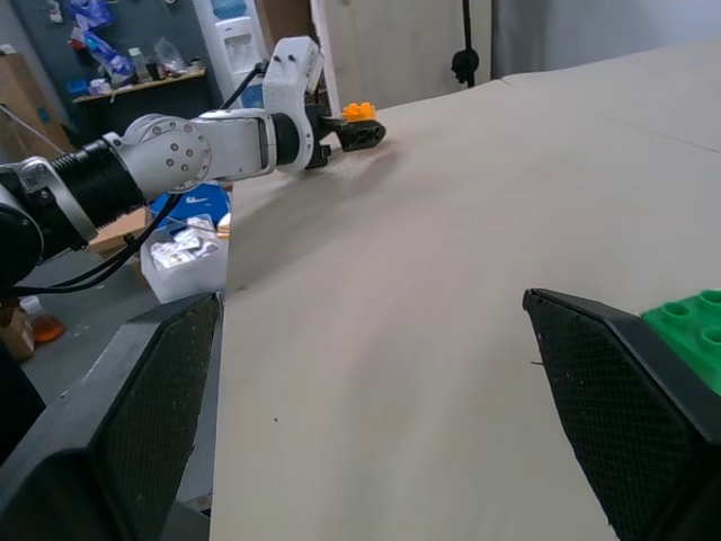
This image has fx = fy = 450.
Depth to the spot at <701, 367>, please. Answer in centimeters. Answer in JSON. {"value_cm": 15.4}
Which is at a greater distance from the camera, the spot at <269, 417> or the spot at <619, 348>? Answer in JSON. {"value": "spot at <269, 417>"}
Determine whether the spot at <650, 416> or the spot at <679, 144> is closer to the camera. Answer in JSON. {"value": "spot at <650, 416>"}
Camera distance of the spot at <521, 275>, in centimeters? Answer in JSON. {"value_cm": 25.5}
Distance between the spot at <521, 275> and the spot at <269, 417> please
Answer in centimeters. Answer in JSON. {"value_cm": 15.8}
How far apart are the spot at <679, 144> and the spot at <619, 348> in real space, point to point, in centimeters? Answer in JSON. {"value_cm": 38.8}
